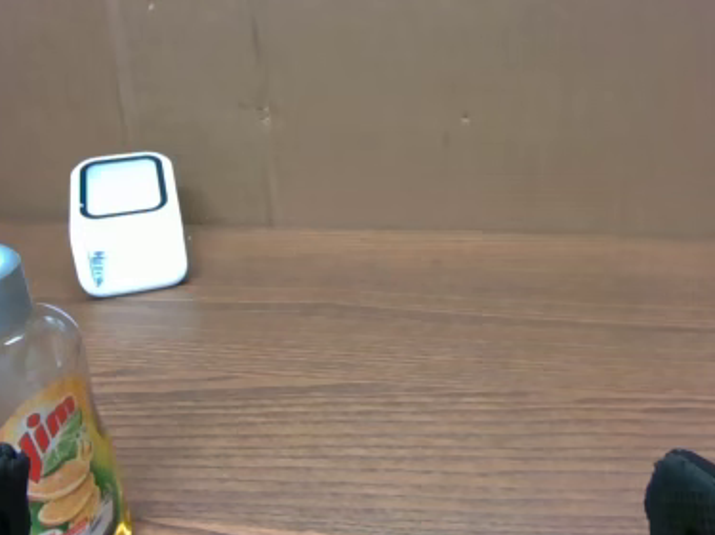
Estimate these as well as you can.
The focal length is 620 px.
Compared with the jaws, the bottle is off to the left.
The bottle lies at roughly 23 centimetres from the camera.
